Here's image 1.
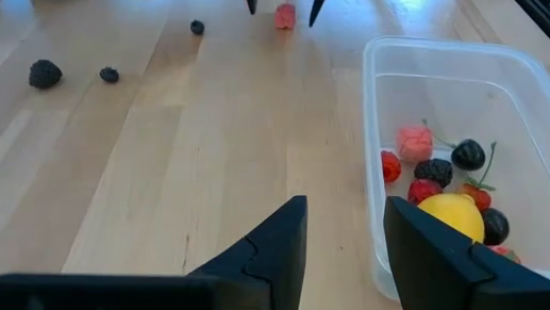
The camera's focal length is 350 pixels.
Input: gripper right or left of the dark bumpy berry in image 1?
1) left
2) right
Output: 1)
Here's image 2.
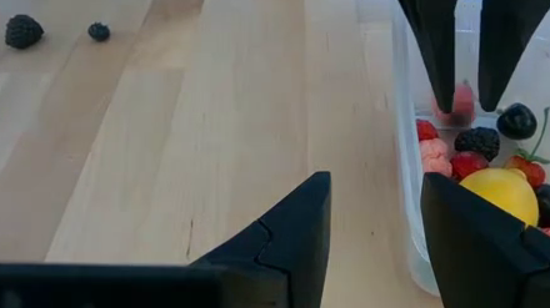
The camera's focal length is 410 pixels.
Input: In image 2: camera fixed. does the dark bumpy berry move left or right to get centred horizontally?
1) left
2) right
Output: 2)
